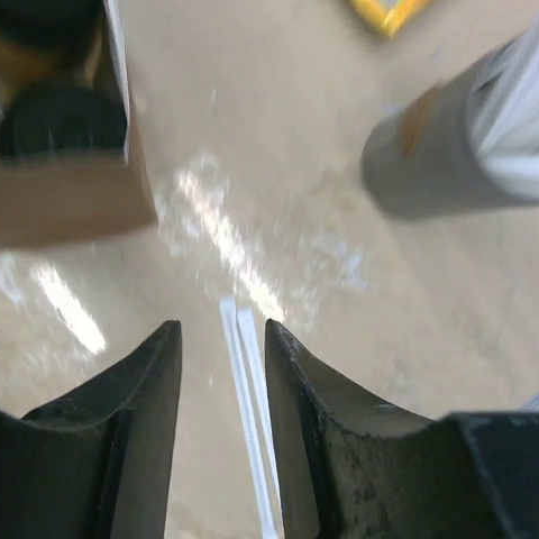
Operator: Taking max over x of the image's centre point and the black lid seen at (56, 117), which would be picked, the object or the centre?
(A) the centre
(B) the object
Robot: (A) the centre
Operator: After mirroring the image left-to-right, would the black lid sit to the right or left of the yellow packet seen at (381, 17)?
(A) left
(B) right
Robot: (B) right
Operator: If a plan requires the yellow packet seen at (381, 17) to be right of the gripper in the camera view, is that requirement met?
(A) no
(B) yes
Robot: (B) yes
